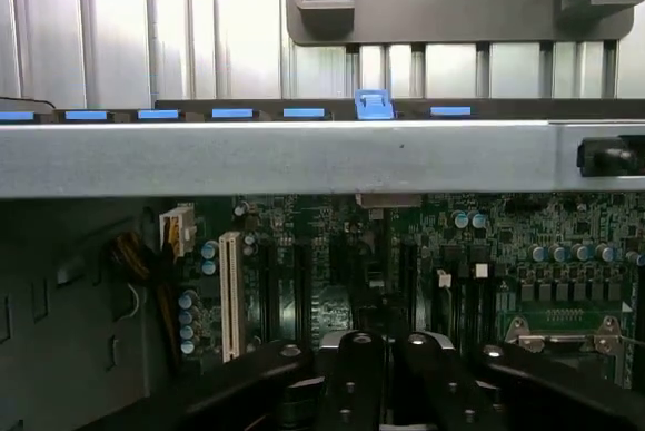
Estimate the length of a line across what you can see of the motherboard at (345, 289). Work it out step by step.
Real span: about 27.4 cm
Edges: (180, 289), (636, 289)
Apparent span = 636 - 180 = 456 px
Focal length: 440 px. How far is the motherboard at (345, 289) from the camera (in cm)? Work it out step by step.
Depth = focal length * real span / apparent span = 440 * 27.4 / 456 = 26.4 cm
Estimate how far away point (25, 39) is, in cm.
26.5
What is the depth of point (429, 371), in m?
0.095
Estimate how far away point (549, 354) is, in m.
0.263
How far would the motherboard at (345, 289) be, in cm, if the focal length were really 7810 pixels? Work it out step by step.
Depth = focal length * real span / apparent span = 7810 * 27.4 / 456 = 469.3 cm
